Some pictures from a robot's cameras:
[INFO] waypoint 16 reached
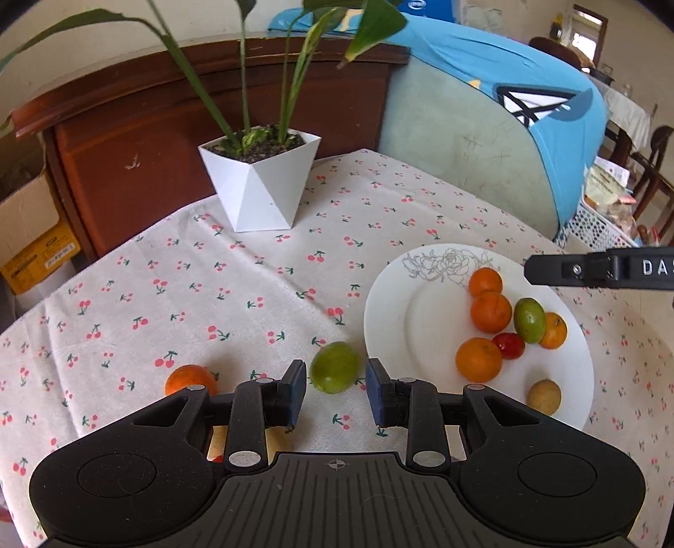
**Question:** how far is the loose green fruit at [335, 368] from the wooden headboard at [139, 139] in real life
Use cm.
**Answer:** About 25.1cm, straight-line.

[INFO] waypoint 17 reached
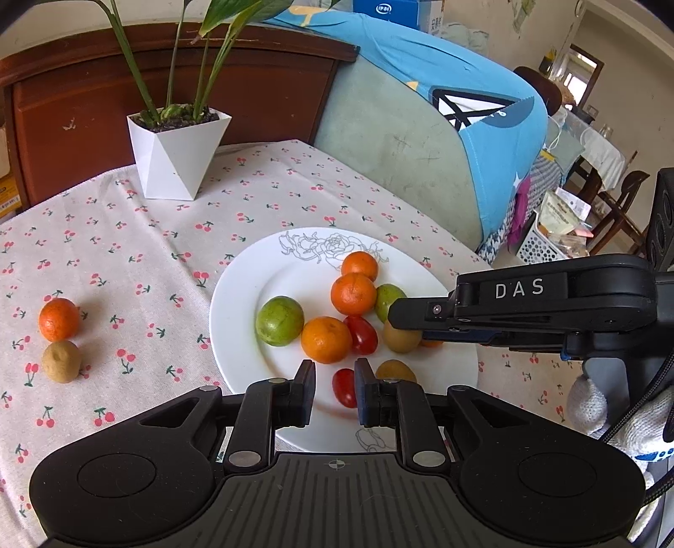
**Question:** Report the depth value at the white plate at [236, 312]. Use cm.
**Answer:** I'd estimate 20.2cm.

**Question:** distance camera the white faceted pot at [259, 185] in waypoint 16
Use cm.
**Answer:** Approximately 24.3cm.

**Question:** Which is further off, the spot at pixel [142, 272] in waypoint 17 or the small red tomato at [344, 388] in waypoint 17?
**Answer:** That would be the spot at pixel [142, 272] in waypoint 17.

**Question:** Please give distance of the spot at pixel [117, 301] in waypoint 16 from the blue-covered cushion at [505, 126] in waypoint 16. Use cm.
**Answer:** I'd say 48.3cm.

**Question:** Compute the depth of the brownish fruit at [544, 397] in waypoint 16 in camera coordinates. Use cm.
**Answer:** 16.7cm, roughly.

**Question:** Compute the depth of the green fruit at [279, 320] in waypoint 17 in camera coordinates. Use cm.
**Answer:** 18.7cm or so.

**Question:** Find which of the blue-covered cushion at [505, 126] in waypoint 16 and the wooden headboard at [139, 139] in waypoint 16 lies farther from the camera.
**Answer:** The blue-covered cushion, by depth.

